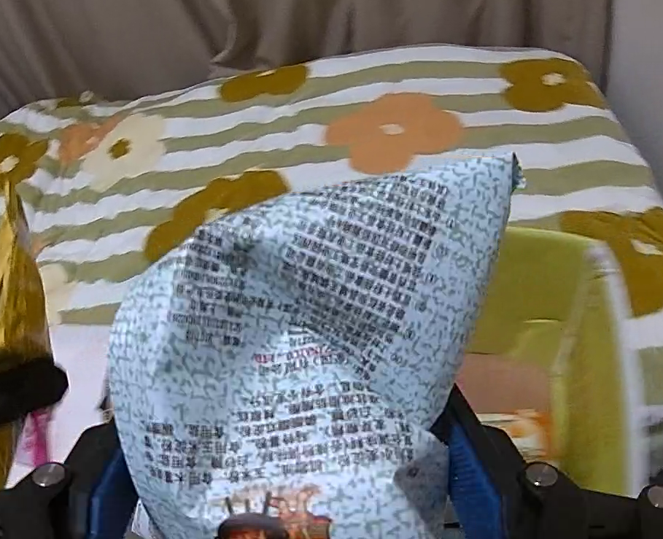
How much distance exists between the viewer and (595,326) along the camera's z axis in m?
0.256

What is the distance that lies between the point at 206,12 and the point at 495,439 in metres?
1.462

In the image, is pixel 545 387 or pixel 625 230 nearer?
pixel 545 387

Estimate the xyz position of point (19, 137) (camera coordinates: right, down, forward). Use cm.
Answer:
(-104.2, -45.1, 118.9)

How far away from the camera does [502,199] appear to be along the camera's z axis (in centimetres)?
8.4

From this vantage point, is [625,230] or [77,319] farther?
[77,319]

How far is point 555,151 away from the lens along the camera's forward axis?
0.745 m

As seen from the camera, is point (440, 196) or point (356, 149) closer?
point (440, 196)

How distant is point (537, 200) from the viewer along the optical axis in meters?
0.680

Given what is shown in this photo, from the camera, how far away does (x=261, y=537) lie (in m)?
0.065

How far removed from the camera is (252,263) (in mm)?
83

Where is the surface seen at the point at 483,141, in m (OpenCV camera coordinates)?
(0.298, -0.245, 0.809)

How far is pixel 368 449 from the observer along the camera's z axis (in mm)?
69

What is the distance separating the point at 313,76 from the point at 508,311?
0.967 m

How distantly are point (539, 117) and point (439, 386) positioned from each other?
0.905 meters

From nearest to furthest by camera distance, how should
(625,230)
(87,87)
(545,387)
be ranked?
(545,387)
(625,230)
(87,87)

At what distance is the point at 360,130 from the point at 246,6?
0.633 metres

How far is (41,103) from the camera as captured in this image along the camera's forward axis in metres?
1.327

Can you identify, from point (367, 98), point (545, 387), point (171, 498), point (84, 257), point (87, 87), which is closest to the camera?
point (171, 498)

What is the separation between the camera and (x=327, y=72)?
1.096 meters

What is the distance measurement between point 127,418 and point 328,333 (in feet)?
0.137

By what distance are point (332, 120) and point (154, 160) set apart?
455 millimetres

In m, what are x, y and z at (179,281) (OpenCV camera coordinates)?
(-0.027, 0.002, 0.075)
